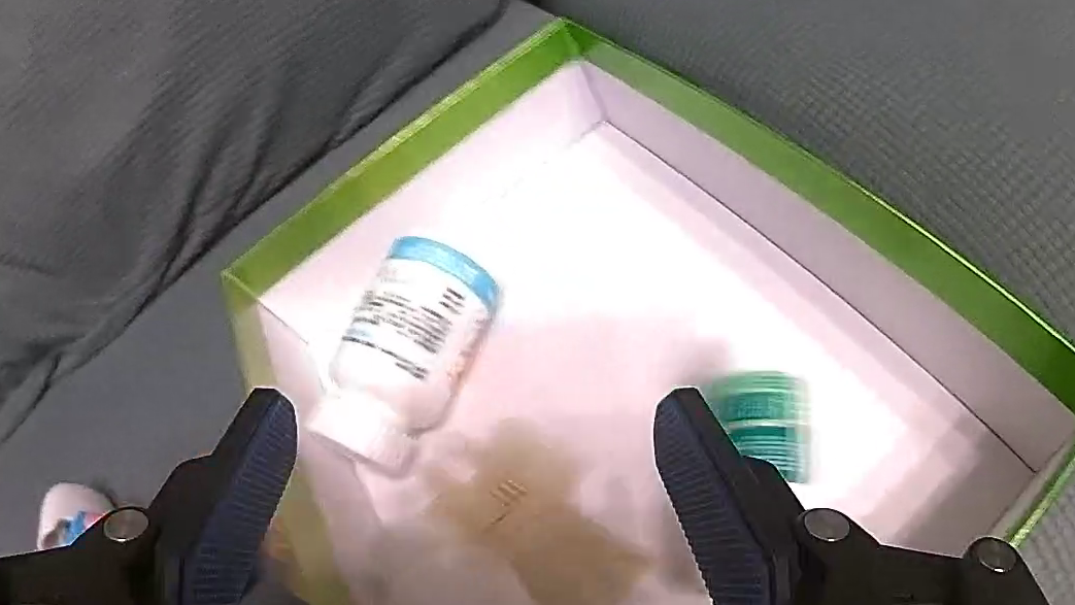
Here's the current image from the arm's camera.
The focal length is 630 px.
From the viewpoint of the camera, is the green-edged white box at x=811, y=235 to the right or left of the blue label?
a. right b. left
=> a.
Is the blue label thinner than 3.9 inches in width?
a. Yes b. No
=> a.
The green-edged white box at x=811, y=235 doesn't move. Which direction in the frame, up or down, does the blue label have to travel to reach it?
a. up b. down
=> a.
